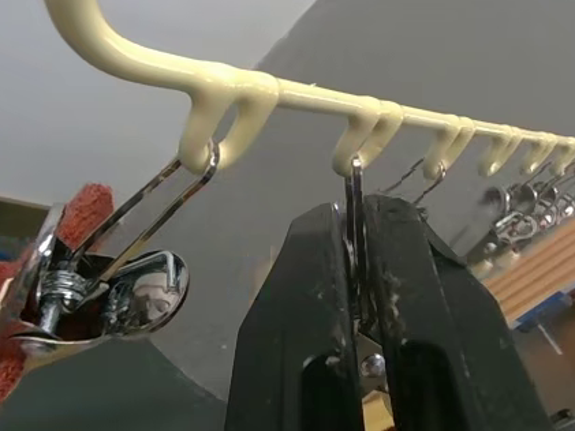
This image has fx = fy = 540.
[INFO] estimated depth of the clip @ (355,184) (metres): 0.11
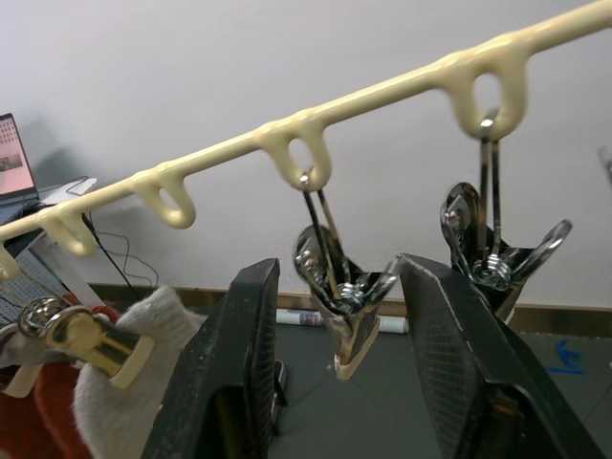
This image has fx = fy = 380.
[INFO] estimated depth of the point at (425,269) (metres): 0.09
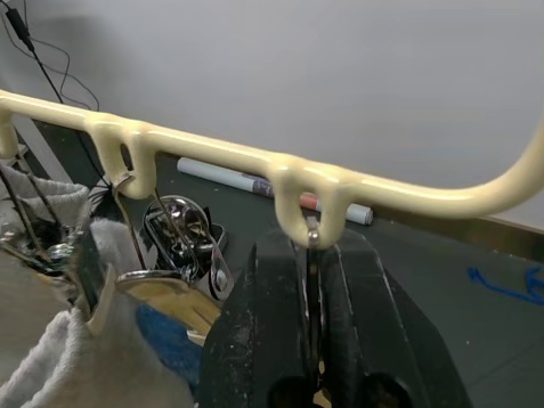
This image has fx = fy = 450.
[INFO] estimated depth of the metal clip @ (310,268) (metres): 0.08
